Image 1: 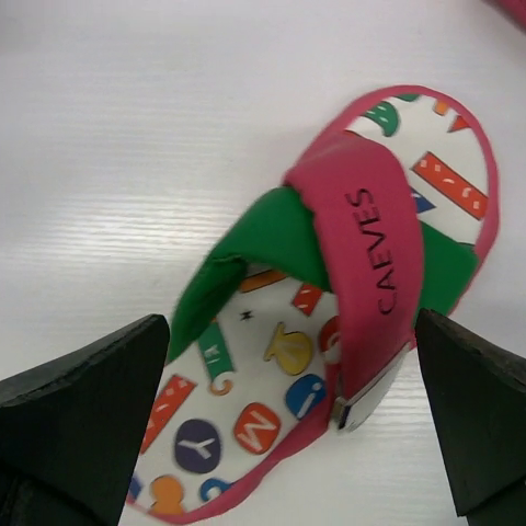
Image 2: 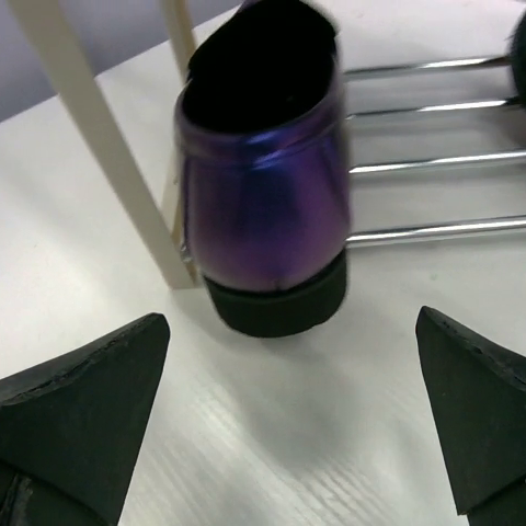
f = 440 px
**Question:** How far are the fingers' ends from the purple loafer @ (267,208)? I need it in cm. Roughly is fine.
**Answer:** 4 centimeters

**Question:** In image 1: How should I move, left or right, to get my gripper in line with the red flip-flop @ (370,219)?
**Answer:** right

